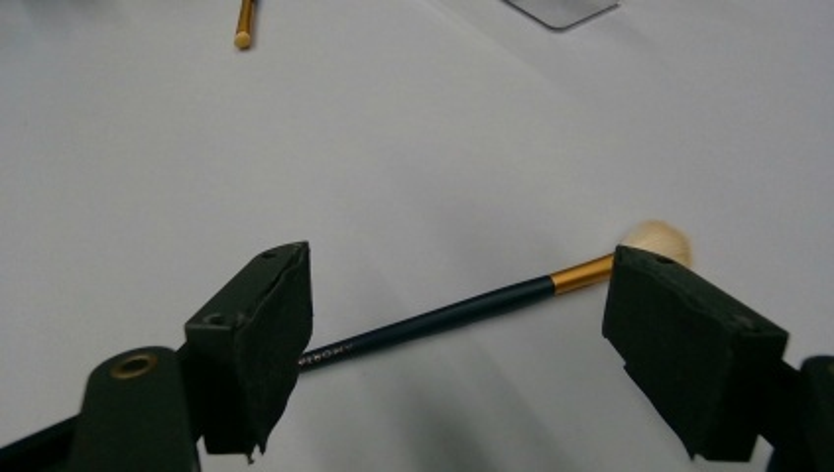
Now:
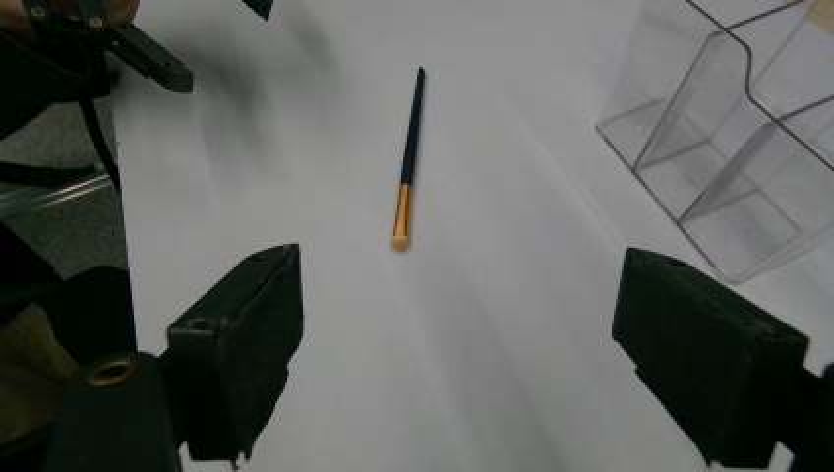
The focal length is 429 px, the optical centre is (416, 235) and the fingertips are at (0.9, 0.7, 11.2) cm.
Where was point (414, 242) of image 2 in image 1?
[259, 44]
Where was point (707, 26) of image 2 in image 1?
out of view
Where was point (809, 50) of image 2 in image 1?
out of view
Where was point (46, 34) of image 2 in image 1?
out of view
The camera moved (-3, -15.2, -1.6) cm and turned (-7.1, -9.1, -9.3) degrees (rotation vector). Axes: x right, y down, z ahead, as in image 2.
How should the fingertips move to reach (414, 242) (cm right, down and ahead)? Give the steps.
Same point in image 1: (259, 44)
Lens distortion: small
With the camera's turn undone = (259, 44) rotated by (7.1, 9.1, 9.3) degrees = (362, -33)
Disparity in y = -33 - 242 = -275 px
Pixels from centre = -33 - 235 = -268 px
Depth = (focal length × move down - pixels from centre × move ahead) / disparity = (429 × (-15.2) - (-268) × (-1.6)) / (-275) = (-6520.8 - 428.8) / (-275) = -6949.6 / (-275) = 25.3 cm
Right of the camera = (x - centre x) × depth / focal length = (414 - 416) × 25.3 / 429 = -0.1 cm
Down from the camera = (y - centre y) × depth / focal length = (242 - 235) × 25.3 / 429 = 0.4 cm
From the fingertips = (right, down, depth) - fingertips = (-0.1, 0.4, 25.3) - (0.9, 0.7, 11.2) = (-1.0, -0.3, 14.1) cm
Between the fingers? no
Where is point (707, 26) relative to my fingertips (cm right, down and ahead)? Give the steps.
Same point in image 1: out of view, so can't triangulate
Depth ≈ 17.6 cm
Right of the camera = (x - centre x) × depth / focal length = (707 - 416) × 17.6 / 429 = 11.9 cm
Down from the camera = (y - centre y) × depth / focal length = (26 - 235) × 17.6 / 429 = -8.6 cm
From the fingertips = (right, down, depth) - fingertips = (11.9, -8.6, 17.6) - (0.9, 0.7, 11.2) = (11.0, -9.3, 6.4) cm
Between the fingers? no
